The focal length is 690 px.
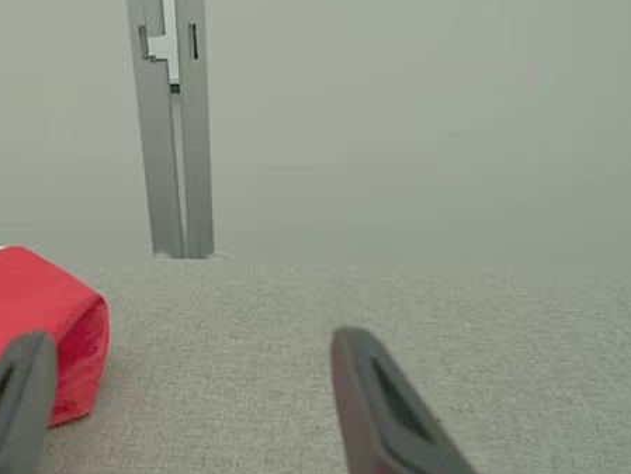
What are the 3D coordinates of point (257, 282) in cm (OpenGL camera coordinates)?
(-3.8, -3.1, -47.0)

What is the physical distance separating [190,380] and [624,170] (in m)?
0.581

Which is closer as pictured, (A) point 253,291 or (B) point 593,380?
(B) point 593,380

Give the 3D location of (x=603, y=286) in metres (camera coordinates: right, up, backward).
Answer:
(0.177, -0.033, -0.481)

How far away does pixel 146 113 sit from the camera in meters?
0.769

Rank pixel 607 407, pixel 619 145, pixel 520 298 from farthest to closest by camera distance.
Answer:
pixel 619 145 > pixel 520 298 > pixel 607 407

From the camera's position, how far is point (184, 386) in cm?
34.3

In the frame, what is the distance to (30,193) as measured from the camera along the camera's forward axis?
0.803 meters

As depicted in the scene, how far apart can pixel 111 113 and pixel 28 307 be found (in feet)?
1.682

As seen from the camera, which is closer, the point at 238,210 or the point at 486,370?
the point at 486,370

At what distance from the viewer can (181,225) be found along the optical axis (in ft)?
2.683

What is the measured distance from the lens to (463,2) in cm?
72.3

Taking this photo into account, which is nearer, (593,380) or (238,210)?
(593,380)

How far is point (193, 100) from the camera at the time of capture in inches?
30.05

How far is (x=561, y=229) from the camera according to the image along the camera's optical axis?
80.3 centimetres

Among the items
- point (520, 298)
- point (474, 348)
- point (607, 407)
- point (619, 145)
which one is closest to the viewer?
point (607, 407)

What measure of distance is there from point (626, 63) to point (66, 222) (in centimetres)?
60.8

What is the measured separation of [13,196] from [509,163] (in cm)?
56.0

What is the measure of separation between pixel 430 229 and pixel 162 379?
0.508m

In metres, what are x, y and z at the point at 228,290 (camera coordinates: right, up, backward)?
(-0.056, -0.035, -0.454)

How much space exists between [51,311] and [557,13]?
596 millimetres

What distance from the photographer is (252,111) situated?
30.15 inches

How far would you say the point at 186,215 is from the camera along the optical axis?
813 millimetres
